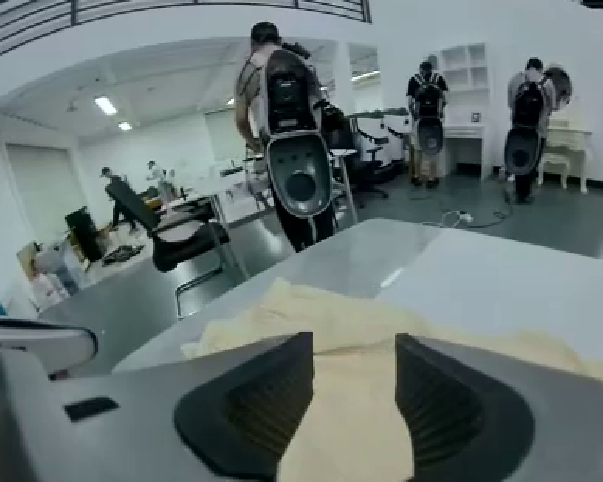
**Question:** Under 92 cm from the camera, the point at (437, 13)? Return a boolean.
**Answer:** false

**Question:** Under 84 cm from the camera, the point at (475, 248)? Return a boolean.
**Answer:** true

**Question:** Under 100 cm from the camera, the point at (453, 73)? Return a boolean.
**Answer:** false

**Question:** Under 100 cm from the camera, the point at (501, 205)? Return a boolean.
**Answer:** false

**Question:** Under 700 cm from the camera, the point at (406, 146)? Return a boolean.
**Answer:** true

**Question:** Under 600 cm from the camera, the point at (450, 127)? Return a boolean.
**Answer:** true

